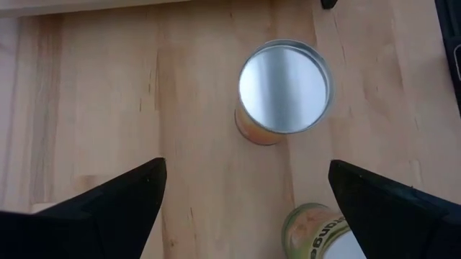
1. Does the can @ x=285, y=81 measure less than 100 millimeters from side to side?
(A) No
(B) Yes
B
